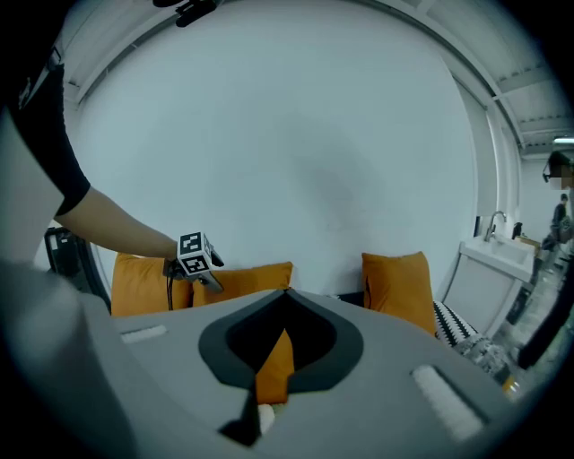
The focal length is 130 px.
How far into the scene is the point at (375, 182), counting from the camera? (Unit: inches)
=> About 17.5 inches from the camera.
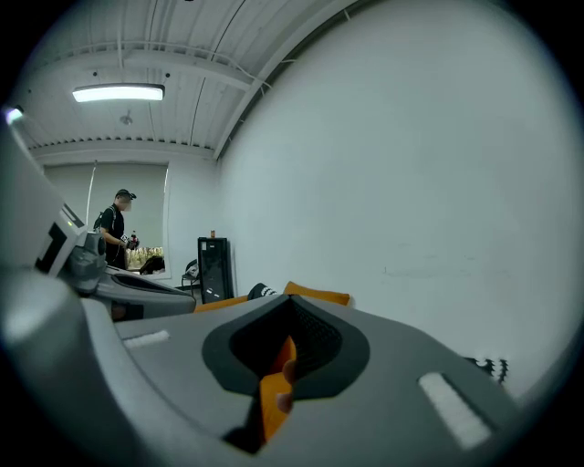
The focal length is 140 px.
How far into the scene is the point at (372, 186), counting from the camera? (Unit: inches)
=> About 18.8 inches from the camera.
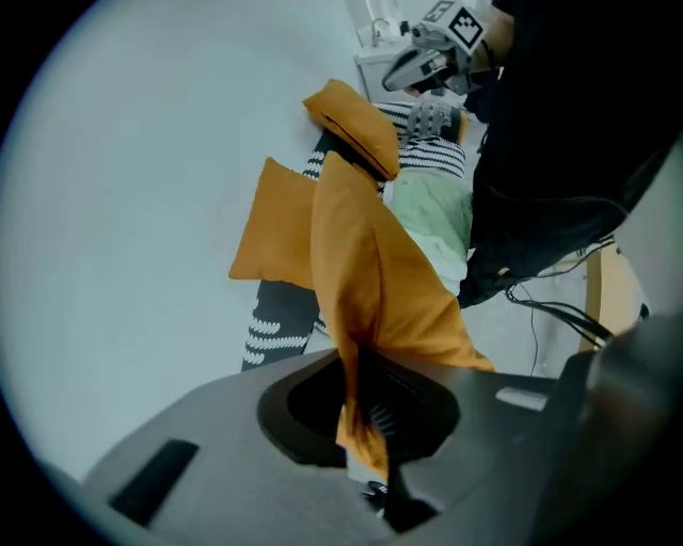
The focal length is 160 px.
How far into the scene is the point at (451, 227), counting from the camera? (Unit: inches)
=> About 20.2 inches from the camera.
